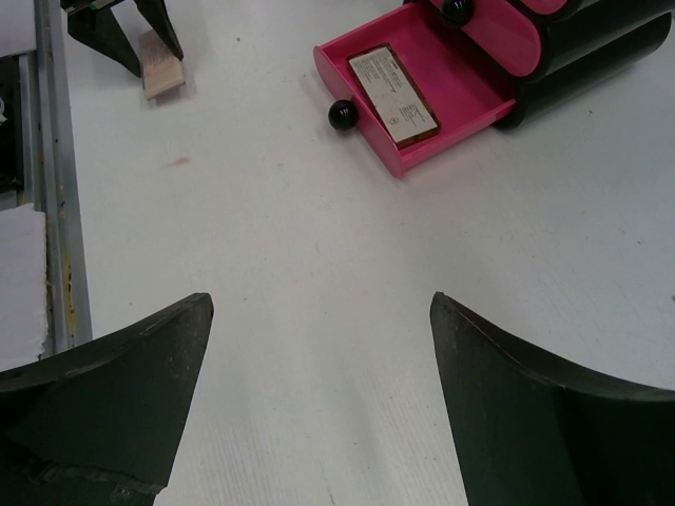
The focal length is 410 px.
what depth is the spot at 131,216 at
403 mm from the camera.
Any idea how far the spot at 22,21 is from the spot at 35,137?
It's about 200 mm.
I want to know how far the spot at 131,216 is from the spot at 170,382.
My estimate is 336 mm.
